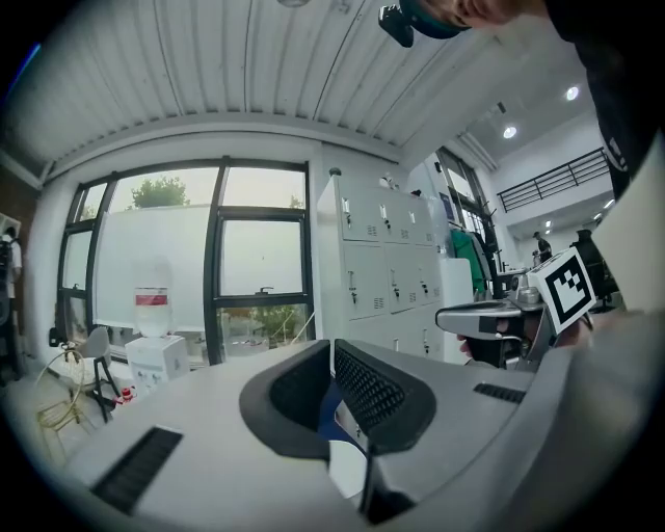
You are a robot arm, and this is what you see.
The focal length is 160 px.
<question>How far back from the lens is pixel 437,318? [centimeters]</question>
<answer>About 18.1 cm.</answer>
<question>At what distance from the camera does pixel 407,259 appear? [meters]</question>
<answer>That's 1.093 m.</answer>
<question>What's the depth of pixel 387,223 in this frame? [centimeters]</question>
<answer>Roughly 107.3 cm from the viewpoint.</answer>
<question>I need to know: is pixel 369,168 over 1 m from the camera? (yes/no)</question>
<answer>yes</answer>
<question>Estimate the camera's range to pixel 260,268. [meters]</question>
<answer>About 1.469 m.</answer>
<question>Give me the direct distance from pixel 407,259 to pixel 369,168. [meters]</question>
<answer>They're about 1.365 m apart.</answer>
